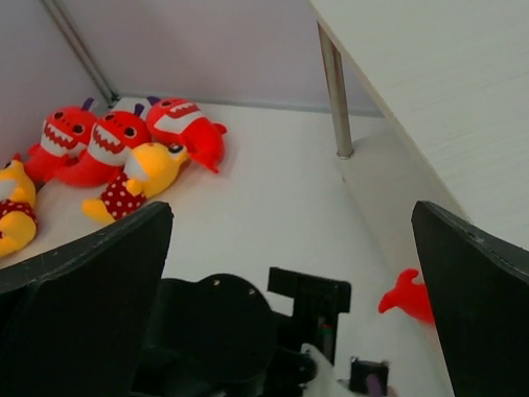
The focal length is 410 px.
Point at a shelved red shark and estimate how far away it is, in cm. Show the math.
Pixel: (177, 122)
Edge pixels: (151, 107), (224, 150)
Size in the image = √((224 - 151)² + (150 - 107)²) = 85 px
Physical size ≈ 17.7 cm
Depth = focal length · physical size / size in the image = 410 · 17.7 / 85 = 85.4 cm
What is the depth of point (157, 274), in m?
0.135
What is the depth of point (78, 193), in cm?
83.1
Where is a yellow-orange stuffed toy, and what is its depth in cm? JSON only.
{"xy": [6, 196], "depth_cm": 76.0}
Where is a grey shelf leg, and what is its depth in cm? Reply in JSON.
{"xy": [332, 61], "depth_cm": 55.4}
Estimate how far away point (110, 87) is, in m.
1.082
